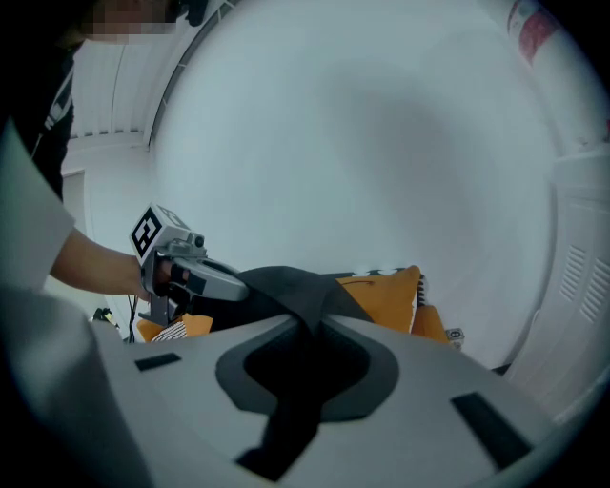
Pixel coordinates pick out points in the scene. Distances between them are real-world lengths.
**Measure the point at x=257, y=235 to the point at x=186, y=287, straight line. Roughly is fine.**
around 15 inches

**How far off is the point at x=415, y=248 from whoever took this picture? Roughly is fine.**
around 12 inches

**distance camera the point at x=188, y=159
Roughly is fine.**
around 27 inches

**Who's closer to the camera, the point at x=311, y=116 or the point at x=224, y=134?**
the point at x=311, y=116

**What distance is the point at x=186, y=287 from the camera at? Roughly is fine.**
around 6 inches

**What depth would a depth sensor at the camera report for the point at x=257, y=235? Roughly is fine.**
around 21 inches

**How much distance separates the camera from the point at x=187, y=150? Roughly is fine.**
around 26 inches

